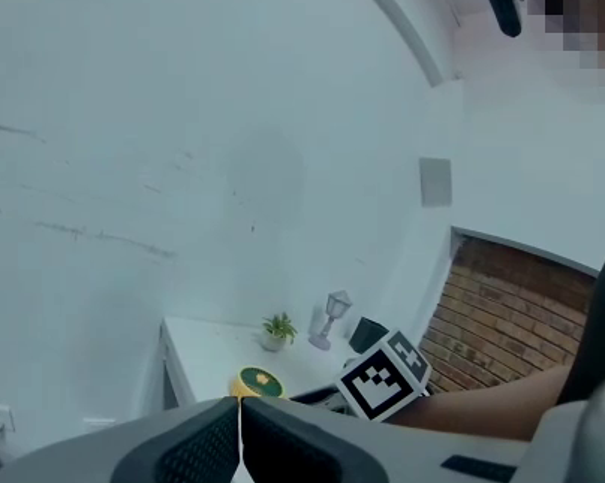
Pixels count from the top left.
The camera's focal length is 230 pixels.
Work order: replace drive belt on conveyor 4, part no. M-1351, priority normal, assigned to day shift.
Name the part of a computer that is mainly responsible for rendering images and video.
The graphics card (GPU)

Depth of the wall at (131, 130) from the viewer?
roughly 32.0 centimeters

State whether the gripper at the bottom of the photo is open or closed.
The gripper is closed, or very nearly so.

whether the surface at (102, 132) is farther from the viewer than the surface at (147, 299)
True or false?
false

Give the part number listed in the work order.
The part number is M-1351.

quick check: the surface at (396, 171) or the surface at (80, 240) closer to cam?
the surface at (80, 240)

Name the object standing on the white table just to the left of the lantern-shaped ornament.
It is a small green plant in a white pot.

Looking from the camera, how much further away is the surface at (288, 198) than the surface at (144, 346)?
roughly 20.9 centimeters

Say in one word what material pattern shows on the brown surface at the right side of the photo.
Brick

